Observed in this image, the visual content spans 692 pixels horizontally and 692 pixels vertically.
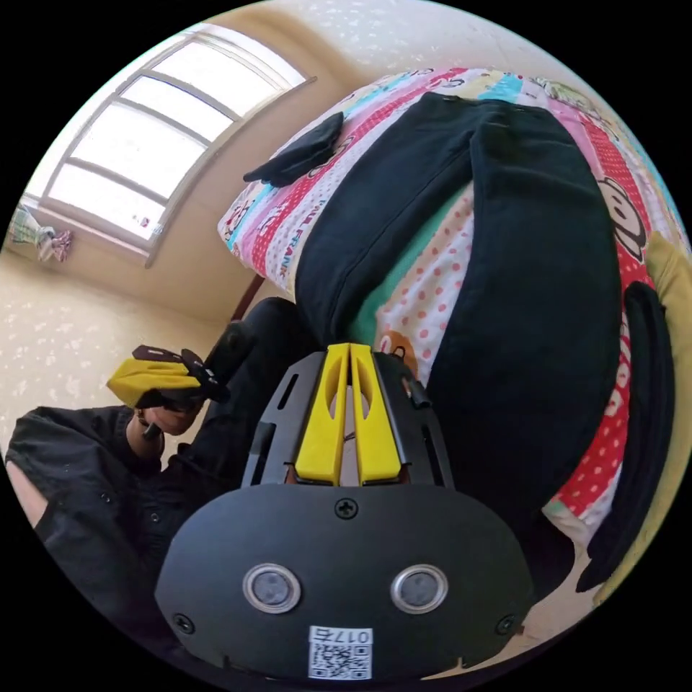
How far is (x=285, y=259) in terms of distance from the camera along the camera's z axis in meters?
0.344

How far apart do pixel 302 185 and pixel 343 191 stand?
230 mm

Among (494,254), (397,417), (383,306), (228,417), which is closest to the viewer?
(397,417)

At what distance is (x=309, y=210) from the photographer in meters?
0.328

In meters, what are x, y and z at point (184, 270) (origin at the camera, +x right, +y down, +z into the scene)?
(-1.148, -0.588, 1.076)

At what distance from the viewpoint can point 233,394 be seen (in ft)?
1.111

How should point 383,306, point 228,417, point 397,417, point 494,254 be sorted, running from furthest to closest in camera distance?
point 228,417
point 383,306
point 494,254
point 397,417

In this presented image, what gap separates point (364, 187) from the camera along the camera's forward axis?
0.247 meters

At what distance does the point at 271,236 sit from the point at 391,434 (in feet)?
1.536

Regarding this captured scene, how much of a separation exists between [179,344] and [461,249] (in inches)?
58.25

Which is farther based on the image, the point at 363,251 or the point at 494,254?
the point at 363,251

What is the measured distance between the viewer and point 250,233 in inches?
18.82

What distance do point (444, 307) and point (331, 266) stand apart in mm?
156

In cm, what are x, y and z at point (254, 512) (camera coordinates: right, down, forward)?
(-2.6, 4.4, 4.2)

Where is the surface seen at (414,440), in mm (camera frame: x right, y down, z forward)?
(25, 31, 67)

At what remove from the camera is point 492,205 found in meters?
0.153

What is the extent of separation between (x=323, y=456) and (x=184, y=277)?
1665mm

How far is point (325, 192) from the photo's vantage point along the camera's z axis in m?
0.316

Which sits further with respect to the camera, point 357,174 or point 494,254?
point 357,174

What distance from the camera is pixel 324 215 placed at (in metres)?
0.281

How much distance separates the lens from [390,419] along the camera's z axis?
2.99 inches

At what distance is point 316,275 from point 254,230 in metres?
0.370

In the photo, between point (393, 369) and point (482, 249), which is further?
point (482, 249)
